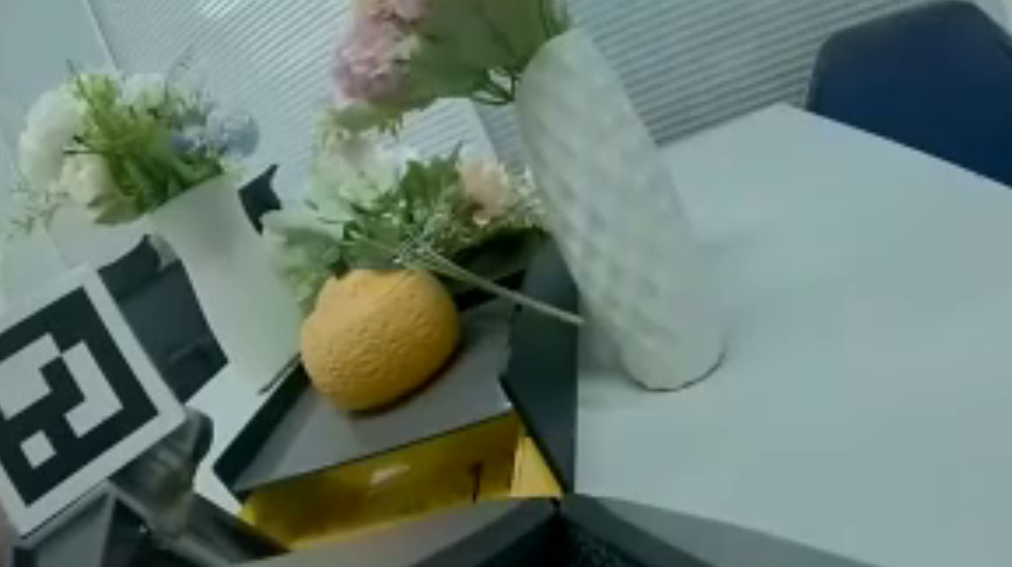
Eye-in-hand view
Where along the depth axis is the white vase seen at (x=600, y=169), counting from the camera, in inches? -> About 10.1 inches
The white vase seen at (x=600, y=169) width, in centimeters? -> About 6.5 centimeters
